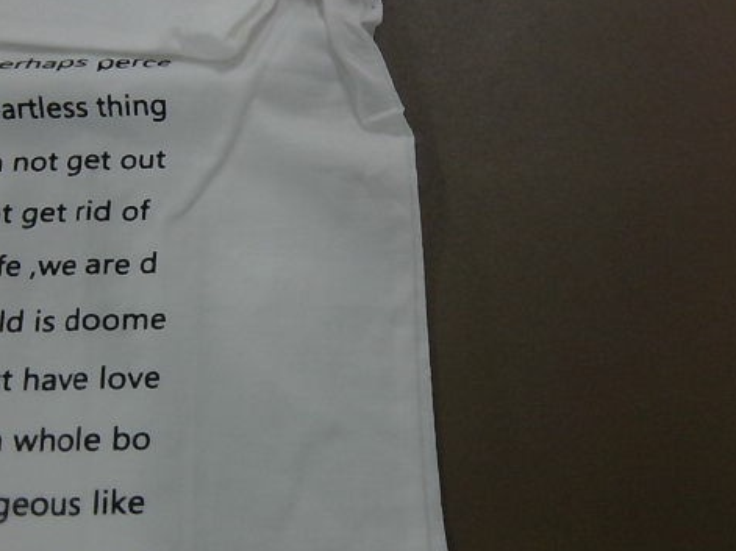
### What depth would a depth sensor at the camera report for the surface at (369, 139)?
11.5 inches.

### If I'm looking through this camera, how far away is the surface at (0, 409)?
10.3 inches.

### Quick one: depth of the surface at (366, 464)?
10.3 inches.

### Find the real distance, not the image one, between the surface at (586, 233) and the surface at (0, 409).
9.2 inches.

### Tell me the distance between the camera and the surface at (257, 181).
11.4 inches.

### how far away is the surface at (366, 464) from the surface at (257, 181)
4.7 inches.

